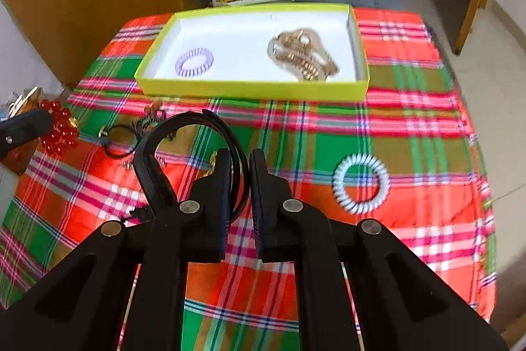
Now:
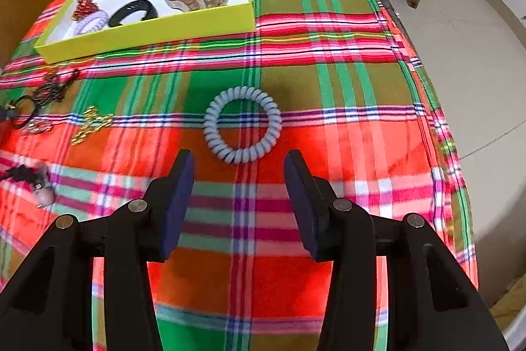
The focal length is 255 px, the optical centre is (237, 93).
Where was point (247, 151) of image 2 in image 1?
[365, 205]
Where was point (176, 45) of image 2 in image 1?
[296, 105]
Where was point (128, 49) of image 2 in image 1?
[243, 99]
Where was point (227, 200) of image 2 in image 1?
hidden
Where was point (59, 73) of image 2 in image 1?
[163, 108]
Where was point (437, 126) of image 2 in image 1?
[482, 189]
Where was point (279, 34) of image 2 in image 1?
[381, 107]
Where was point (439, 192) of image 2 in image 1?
[479, 235]
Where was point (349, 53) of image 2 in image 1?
[431, 129]
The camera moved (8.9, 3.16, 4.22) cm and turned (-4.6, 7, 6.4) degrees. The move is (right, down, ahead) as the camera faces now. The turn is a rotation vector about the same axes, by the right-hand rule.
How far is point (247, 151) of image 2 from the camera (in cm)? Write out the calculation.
In image 1: (365, 205)
Lens distortion: too large to triangulate
Estimated depth ≈ 15.8 cm
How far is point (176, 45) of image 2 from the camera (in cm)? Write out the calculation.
In image 1: (296, 105)
Lens distortion: small
Without the rotation = (296, 105) rotated by (4.6, -7, -6.4) degrees = (264, 80)
Parallax in x = 264 − 176 = 88 px
Pixels from centre = 264 − 237 = 27 px
Depth = (focal length × move right − pixels from centre × move ahead) ÷ parallax = (255 × 8.9 − 27 × 4.22) ÷ 88 = (2269.5 − 113.94) ÷ 88 = 2155.56 ÷ 88 = 24.5 cm
